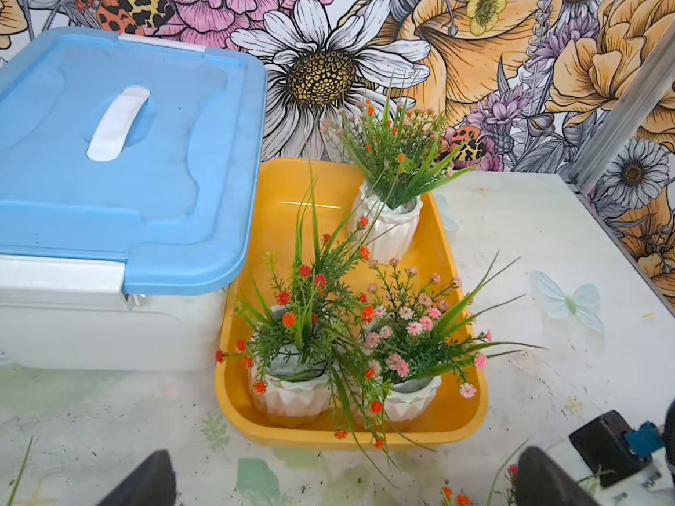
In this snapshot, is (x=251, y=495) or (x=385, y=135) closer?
(x=251, y=495)

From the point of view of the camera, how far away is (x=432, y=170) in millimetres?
475

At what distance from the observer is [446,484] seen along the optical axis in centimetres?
36.9

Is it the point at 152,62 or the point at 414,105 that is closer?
the point at 152,62

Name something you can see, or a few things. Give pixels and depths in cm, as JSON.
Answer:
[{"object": "storage box", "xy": [282, 204], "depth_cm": 56.4}]

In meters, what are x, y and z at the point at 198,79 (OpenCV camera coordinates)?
(-0.148, -0.174, 0.424)

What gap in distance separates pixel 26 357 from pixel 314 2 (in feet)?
1.630

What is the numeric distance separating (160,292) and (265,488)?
0.197 metres

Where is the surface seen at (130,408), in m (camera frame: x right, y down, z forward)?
(-0.191, 0.135, 0.370)

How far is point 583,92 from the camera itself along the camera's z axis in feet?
2.233

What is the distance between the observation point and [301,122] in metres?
0.637

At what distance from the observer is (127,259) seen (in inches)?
10.21

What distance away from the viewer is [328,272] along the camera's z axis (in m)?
0.307

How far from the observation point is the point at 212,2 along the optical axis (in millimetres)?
504

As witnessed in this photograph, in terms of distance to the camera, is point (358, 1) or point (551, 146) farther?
point (551, 146)

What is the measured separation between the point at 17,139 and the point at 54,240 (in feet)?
0.387

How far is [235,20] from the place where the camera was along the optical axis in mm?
522

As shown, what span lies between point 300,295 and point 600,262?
21.89 inches
